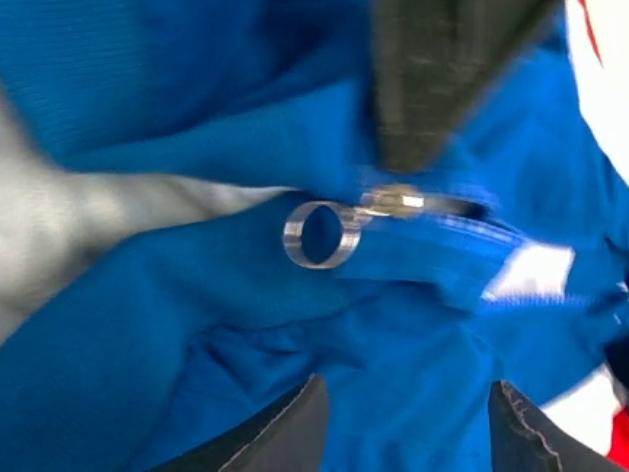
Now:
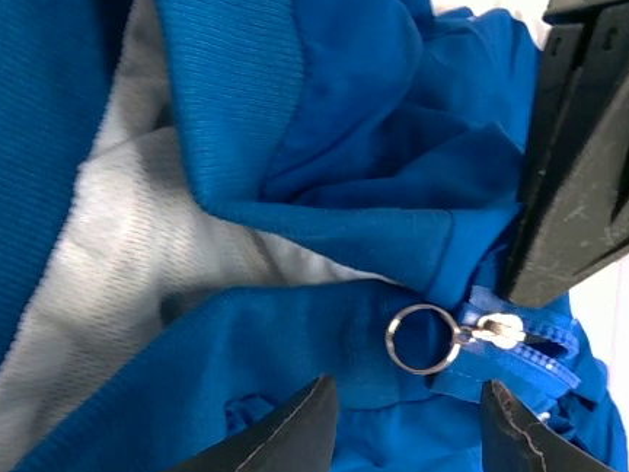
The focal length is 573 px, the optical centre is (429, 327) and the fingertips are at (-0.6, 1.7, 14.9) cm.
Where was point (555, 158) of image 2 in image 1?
[374, 10]
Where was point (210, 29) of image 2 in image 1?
out of view
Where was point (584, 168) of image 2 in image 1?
[400, 9]
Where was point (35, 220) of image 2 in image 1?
out of view
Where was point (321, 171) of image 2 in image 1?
[202, 98]
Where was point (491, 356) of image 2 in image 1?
[396, 229]
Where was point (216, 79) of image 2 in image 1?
[28, 45]
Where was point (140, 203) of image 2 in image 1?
[33, 179]
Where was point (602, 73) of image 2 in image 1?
out of view
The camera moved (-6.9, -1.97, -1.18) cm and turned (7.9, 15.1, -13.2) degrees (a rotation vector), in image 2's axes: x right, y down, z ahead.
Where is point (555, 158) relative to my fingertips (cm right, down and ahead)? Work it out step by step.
Match in image 1: (374, 10)
Lens distortion: small
With the camera's turn undone = (374, 10) rotated by (-7.9, -15.1, 13.2) degrees = (290, 74)
Parallax in x = 290 − 555 = -265 px
Pixels from centre = 290 − 429 = -139 px
Depth = (focal length × move right − pixels from centre × move ahead) ÷ parallax = (573 × (-6.9) − (-139) × (-1.18)) ÷ (-265) = (-3953.7 − 164.02) ÷ (-265) = -4117.72 ÷ (-265) = 15.5 cm
Right of the camera = (x − centre x) × depth ÷ focal length = (555 − 429) × 15.5 ÷ 573 = 3.4 cm
Down from the camera = (y − centre y) × depth ÷ focal length = (158 − 327) × 15.5 ÷ 573 = -4.6 cm
From the fingertips = (right, down, depth) − fingertips = (3.4, -4.6, 15.5) − (-0.6, 1.7, 14.9) = (4.0, -6.3, 0.6) cm
Is that point where the fingertips would close? no
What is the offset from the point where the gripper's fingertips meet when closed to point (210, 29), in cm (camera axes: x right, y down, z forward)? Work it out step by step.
Match in image 1: out of view, so can't triangulate
Depth by eye ≈ 13.3 cm
Right of the camera = (x − centre x) × depth ÷ focal length = (210 − 429) × 13.3 ÷ 573 = -5.1 cm
Down from the camera = (y − centre y) × depth ÷ focal length = (29 − 327) × 13.3 ÷ 573 = -6.9 cm
From the fingertips = (right, down, depth) − fingertips = (-5.1, -6.9, 13.3) − (-0.6, 1.7, 14.9) = (-4.5, -8.6, -1.6) cm
Is that point where the fingertips would close? no
